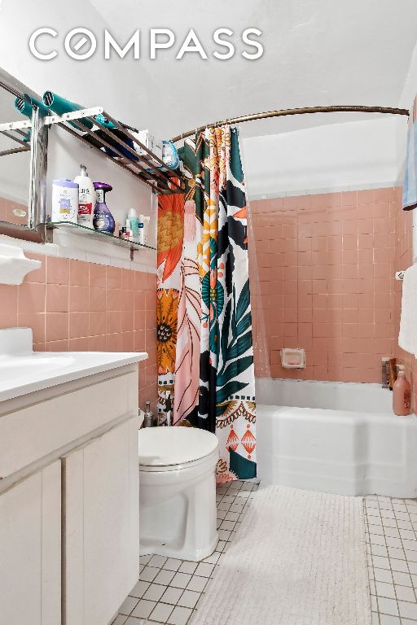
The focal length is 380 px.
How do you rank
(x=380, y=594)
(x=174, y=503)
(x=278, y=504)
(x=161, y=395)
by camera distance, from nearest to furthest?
1. (x=380, y=594)
2. (x=174, y=503)
3. (x=278, y=504)
4. (x=161, y=395)

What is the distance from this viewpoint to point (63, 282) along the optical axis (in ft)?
5.06

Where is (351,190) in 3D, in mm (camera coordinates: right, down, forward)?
(1021, -876, 2701)

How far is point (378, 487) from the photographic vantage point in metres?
2.01

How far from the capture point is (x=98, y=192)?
5.53ft

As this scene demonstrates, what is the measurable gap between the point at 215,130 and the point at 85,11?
804 mm

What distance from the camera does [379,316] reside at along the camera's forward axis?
2633 millimetres

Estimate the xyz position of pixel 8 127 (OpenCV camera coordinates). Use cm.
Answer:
(-69, -64, 130)

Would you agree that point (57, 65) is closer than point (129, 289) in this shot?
Yes

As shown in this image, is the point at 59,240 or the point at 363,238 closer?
the point at 59,240

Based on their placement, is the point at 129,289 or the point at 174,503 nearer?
the point at 174,503

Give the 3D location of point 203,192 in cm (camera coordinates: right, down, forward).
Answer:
(-3, -69, 219)

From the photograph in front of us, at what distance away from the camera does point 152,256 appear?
2299 millimetres

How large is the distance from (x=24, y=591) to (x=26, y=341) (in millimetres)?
758

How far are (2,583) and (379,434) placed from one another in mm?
1836

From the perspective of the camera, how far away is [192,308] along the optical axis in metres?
2.23

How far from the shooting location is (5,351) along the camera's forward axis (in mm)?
1218

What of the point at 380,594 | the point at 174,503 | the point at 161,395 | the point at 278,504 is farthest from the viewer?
the point at 161,395

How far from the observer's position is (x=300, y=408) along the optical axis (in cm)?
217

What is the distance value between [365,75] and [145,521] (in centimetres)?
261

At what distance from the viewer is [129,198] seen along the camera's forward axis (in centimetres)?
206

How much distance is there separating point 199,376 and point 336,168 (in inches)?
71.4

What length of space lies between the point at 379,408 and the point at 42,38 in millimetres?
2727
